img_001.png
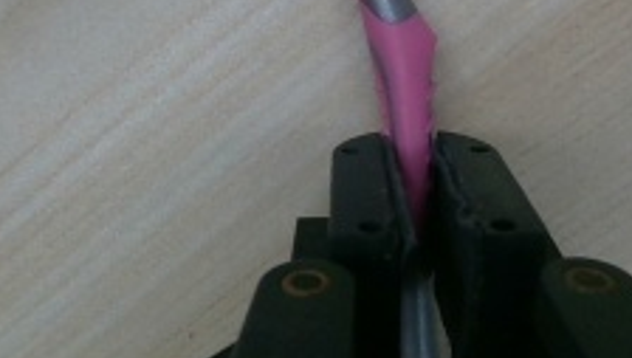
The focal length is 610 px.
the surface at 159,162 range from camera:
11.7 cm
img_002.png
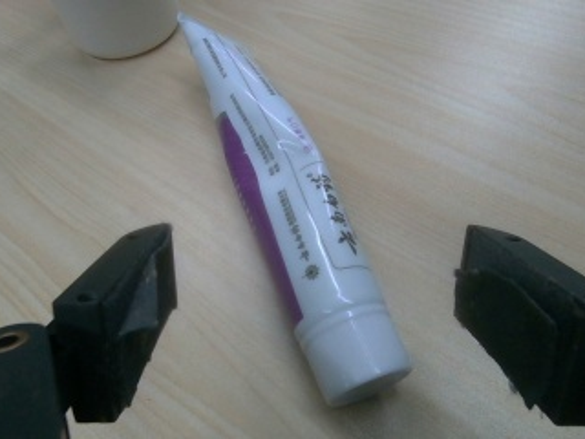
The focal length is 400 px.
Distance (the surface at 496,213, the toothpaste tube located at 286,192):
8.8 cm
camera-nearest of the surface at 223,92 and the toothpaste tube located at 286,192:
the toothpaste tube located at 286,192
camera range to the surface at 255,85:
17.0 cm
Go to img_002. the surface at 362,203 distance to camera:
17.0 cm
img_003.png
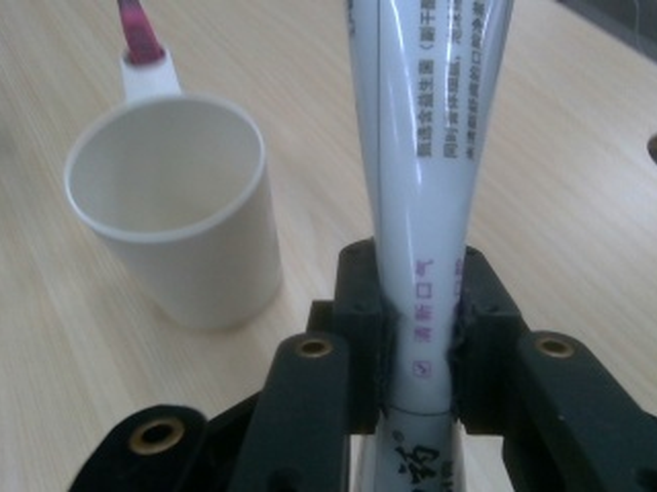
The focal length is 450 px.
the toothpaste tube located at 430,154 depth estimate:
6.8 cm
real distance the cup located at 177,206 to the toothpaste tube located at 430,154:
19.9 cm
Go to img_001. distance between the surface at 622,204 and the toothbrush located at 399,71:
5.1 cm
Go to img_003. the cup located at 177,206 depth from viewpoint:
24.2 cm
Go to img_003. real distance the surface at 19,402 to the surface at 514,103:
36.2 cm
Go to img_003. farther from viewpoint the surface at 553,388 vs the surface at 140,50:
the surface at 140,50
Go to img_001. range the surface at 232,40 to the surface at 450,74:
4.0 cm
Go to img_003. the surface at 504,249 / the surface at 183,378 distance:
19.4 cm
